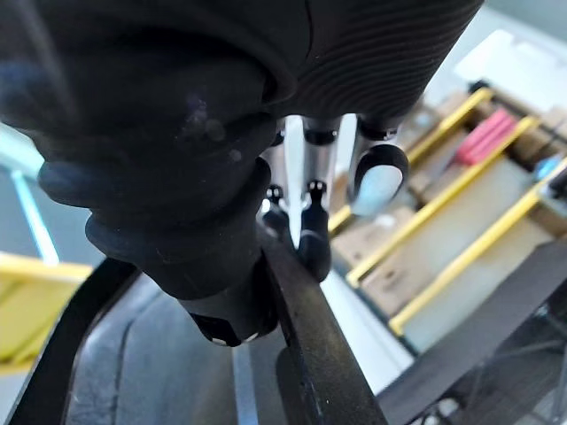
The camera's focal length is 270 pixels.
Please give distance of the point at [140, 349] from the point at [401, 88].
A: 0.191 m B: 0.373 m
A
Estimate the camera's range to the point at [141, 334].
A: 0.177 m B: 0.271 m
A
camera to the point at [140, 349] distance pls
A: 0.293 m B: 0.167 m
B
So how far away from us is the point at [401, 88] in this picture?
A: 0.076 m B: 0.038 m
A
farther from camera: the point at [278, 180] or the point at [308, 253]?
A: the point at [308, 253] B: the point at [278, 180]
B
